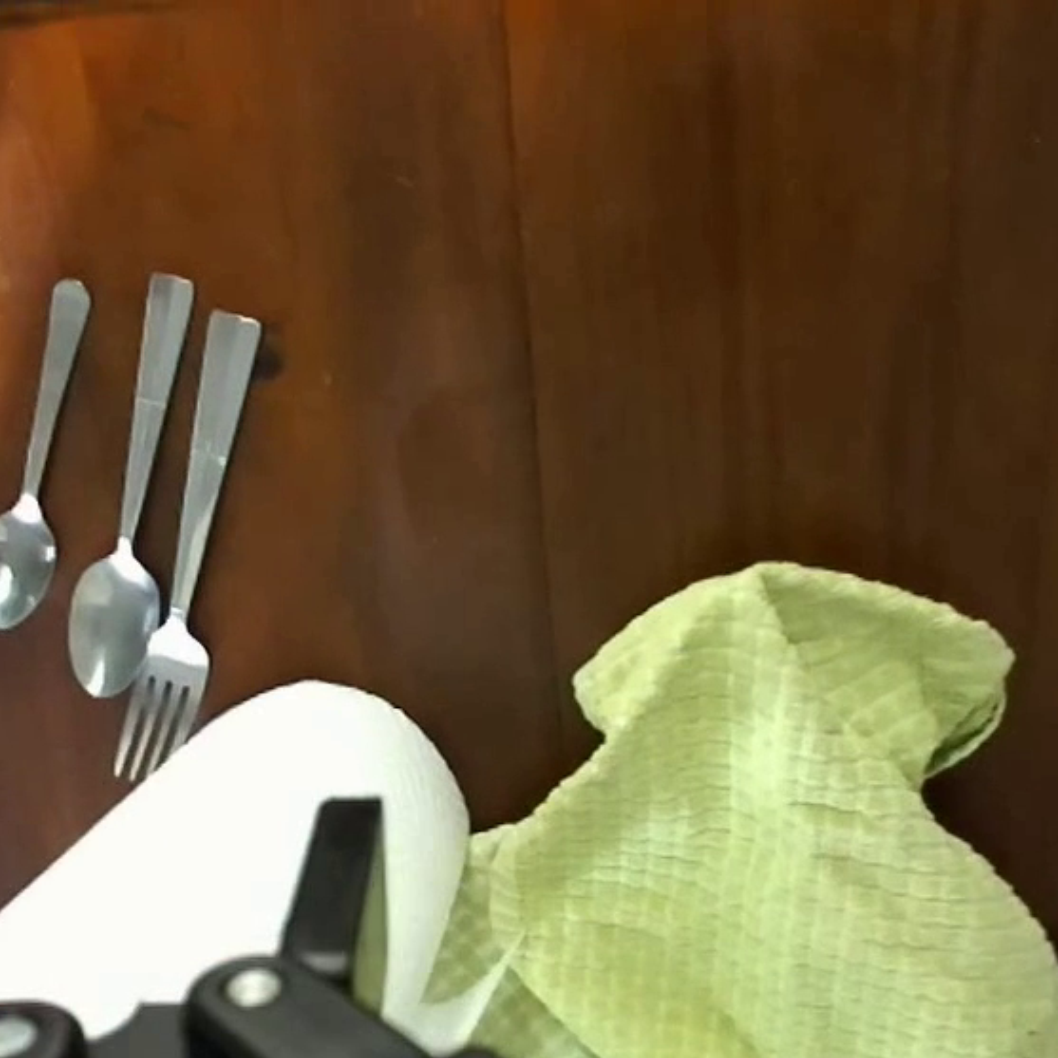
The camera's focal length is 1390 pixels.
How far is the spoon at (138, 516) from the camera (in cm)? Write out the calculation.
Real size ~ 16.0 cm
Edges: (94, 696), (193, 294)
Size in the image = sqrt((193 - 94)**2 + (696 - 294)**2) = 414 px
Distance = focal length * real size / size in the image = 1390 * 16.0 / 414 = 53.7 cm
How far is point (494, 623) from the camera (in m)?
0.535
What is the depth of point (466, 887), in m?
0.559
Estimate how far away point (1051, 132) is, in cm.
45.1
